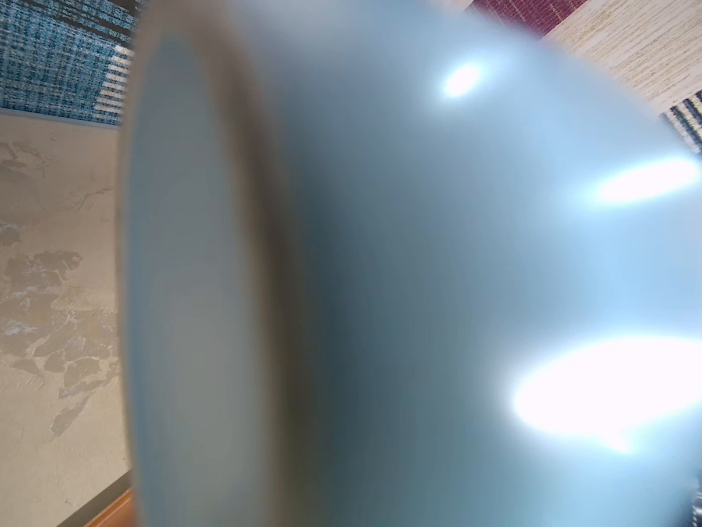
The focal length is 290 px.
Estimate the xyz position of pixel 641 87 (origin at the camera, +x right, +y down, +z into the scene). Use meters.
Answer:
(0.442, -0.253, 0.482)

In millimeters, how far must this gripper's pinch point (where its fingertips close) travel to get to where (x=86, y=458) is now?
299

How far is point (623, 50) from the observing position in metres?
0.480

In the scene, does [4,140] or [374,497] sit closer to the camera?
[374,497]

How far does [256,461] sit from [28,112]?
54.3 centimetres

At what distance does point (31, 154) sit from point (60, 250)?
12.2 centimetres

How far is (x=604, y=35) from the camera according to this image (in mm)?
485

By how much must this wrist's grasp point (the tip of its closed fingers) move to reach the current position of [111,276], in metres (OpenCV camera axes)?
(-0.274, -0.034, 0.231)

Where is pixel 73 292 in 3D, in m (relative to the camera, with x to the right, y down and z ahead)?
(-0.296, 0.029, 0.291)

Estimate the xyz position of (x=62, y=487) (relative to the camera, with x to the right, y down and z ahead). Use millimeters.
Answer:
(-241, 175, 232)

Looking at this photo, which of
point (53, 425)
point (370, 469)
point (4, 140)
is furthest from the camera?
point (4, 140)

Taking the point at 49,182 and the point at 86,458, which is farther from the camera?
the point at 49,182

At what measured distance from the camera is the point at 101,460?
258 millimetres

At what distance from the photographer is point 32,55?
307 mm

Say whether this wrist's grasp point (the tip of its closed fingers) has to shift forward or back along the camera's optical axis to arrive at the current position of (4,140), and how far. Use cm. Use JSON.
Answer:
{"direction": "forward", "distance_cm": 20.1}

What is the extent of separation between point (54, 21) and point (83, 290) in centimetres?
28.3

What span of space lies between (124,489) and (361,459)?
341 mm

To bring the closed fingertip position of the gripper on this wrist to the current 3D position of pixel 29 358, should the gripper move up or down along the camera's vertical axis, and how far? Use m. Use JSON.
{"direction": "down", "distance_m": 0.033}

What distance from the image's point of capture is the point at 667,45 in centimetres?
46.1

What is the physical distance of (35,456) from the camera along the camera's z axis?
0.744ft

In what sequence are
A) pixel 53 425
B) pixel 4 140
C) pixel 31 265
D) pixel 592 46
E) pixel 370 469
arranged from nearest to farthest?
pixel 370 469
pixel 53 425
pixel 31 265
pixel 4 140
pixel 592 46

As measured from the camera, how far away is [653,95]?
18.86 inches

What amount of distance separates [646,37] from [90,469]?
0.858 m

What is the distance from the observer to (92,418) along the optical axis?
0.866 feet

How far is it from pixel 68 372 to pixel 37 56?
343 mm

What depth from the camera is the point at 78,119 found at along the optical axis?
39.5 centimetres

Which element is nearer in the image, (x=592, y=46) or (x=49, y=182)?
(x=49, y=182)
